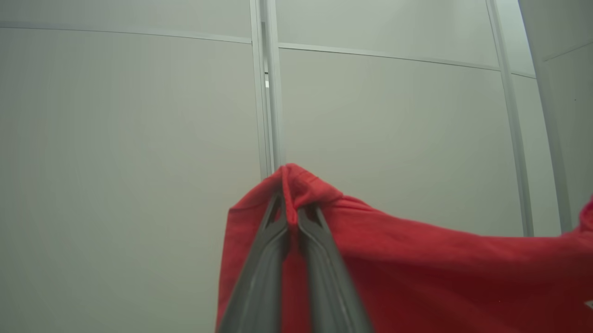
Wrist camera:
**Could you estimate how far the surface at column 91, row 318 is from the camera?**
about 482 millimetres

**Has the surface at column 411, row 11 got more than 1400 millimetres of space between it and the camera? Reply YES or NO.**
NO

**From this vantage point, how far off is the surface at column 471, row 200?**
about 858 millimetres

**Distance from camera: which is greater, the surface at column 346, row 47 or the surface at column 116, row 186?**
the surface at column 346, row 47

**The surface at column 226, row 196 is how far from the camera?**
about 606 millimetres

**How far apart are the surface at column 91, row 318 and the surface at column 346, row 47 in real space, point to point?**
about 1022 millimetres

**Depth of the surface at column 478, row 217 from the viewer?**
about 861 millimetres

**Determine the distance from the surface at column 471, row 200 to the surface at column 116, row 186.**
about 1152 millimetres

